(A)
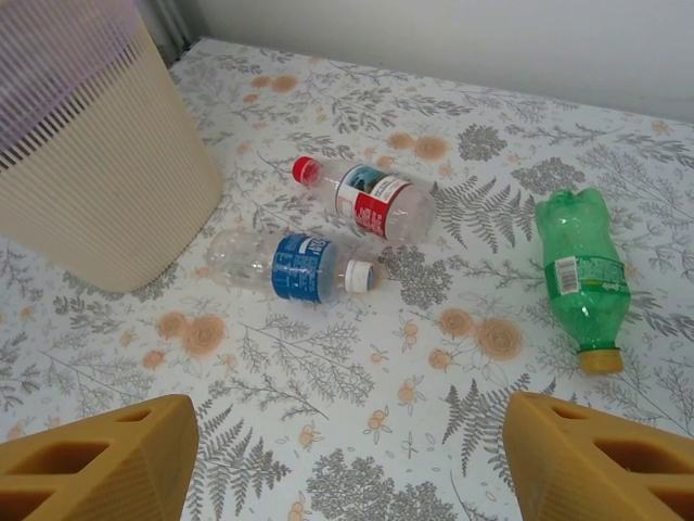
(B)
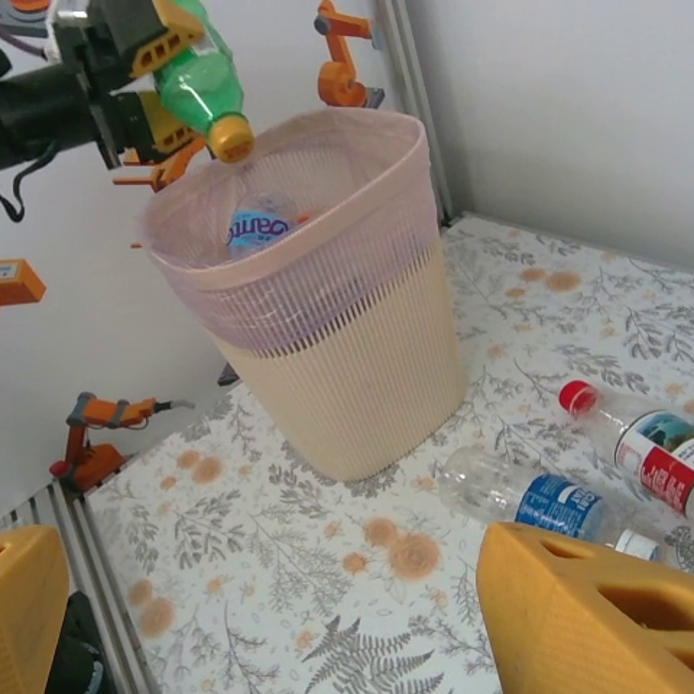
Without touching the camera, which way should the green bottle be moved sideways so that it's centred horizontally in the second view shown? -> Right.
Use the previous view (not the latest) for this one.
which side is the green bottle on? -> Right.
